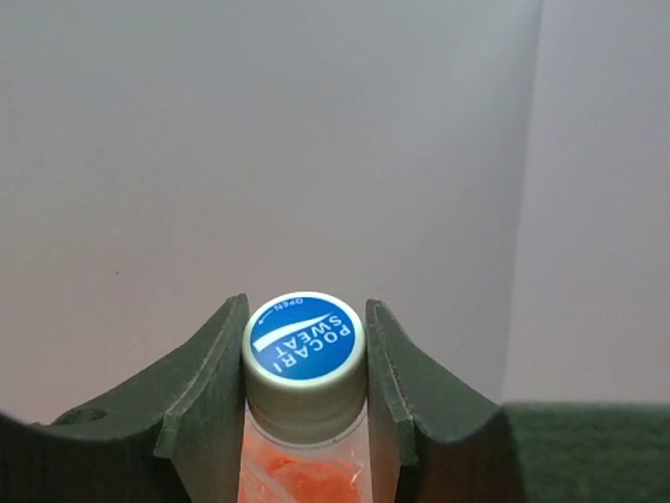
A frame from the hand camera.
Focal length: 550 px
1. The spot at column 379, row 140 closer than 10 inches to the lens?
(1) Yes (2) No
(2) No
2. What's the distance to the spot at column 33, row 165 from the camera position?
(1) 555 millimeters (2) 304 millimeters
(1) 555 millimeters
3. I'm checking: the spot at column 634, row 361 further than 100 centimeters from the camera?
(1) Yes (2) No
(2) No
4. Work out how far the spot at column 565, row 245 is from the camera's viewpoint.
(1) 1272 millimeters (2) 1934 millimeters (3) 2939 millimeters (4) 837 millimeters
(4) 837 millimeters
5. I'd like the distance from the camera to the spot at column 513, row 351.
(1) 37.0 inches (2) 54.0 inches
(1) 37.0 inches
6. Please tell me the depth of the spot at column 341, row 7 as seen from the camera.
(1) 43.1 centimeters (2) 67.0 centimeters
(2) 67.0 centimeters
